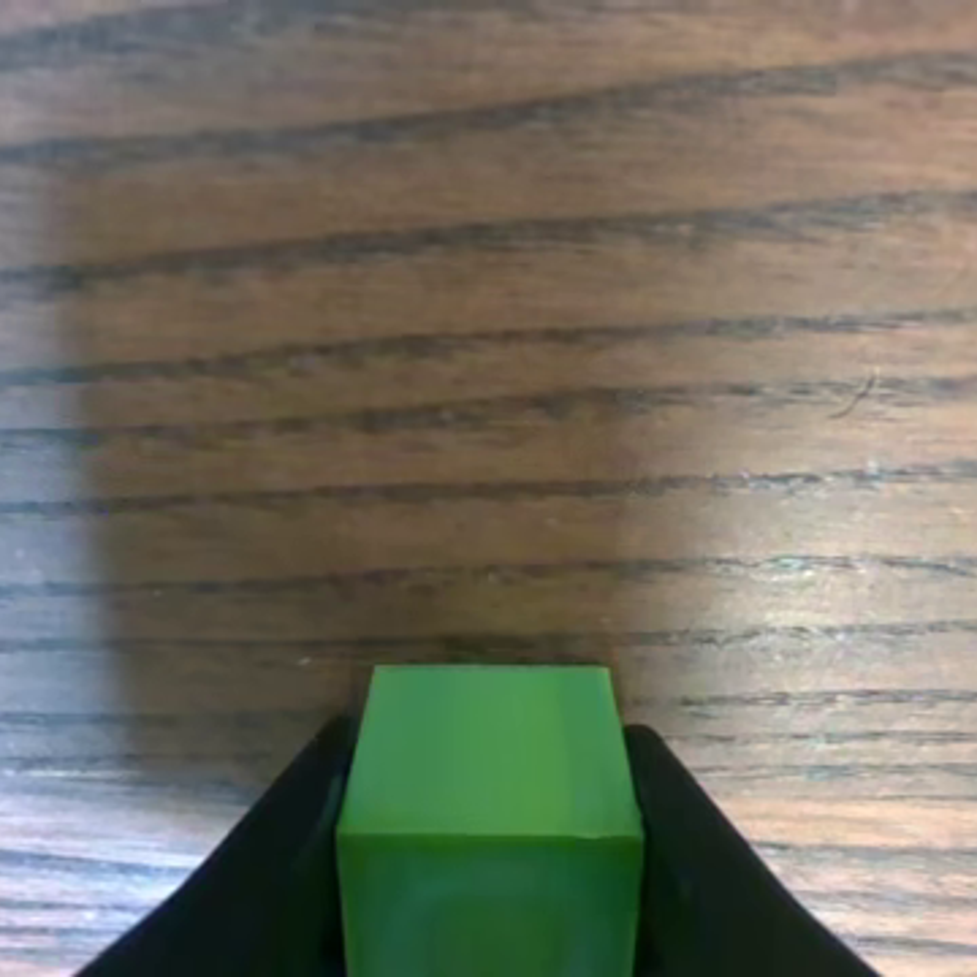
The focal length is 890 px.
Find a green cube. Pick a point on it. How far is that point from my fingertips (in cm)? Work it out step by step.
Where the fingertips would meet: pixel (487, 770), depth ≈ 9.9 cm
Green cube: pixel (492, 837), depth ≈ 7.5 cm
Forward = object depth − fingertip depth = 7.5 − 9.9 = -2.4 cm
Right of the fingertips ≈ 0.0 cm
Down from the fingertips ≈ -0.2 cm
Total distance = √(forward² + right² + down²) = √((-2.4)² + 0.0² + (-0.2)²) = 2.4 cm
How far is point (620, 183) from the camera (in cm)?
8.7
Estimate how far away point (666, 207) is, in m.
0.09
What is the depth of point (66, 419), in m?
0.09
